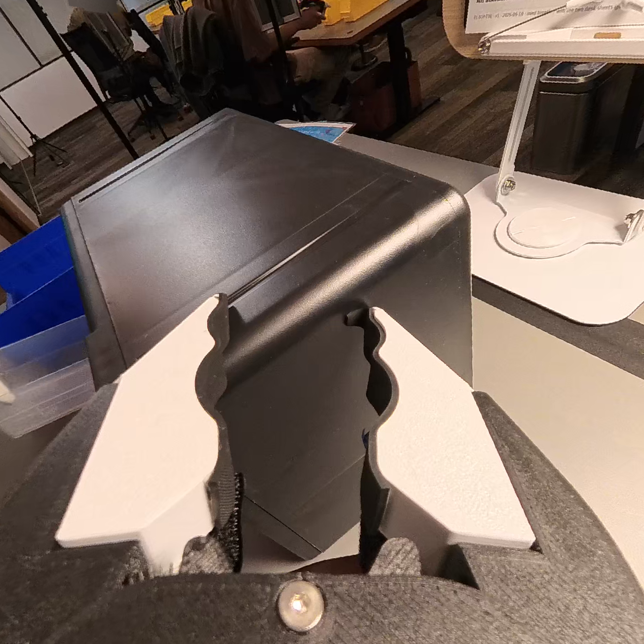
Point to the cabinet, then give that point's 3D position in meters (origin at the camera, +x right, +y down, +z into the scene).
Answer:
(240, 206), at (-0.043, -0.060, 0.203)

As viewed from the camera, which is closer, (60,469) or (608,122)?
(60,469)

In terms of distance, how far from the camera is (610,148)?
6.041 ft

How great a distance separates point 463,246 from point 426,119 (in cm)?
277.8

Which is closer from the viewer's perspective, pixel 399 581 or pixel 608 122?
pixel 399 581

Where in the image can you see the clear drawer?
[42,384]

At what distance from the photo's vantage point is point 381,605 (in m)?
0.049

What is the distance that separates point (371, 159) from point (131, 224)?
0.469 feet

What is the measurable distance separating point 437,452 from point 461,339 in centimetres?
14.1

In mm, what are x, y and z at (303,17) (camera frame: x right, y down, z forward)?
(-112, -1641, 2182)

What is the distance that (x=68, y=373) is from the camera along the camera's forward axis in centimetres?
24.6

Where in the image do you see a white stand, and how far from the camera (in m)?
[587, 270], 0.372 m

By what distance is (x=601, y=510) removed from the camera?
25.1 centimetres

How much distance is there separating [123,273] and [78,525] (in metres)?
0.158

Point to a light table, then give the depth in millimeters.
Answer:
(587, 454), 275 millimeters

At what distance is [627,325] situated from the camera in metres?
0.330

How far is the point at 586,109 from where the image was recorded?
163.3 cm

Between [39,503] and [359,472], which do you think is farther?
[359,472]

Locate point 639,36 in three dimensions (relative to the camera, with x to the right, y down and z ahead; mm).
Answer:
(222, -199, 295)

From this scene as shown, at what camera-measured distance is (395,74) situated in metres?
2.425

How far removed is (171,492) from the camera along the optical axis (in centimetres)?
6.5
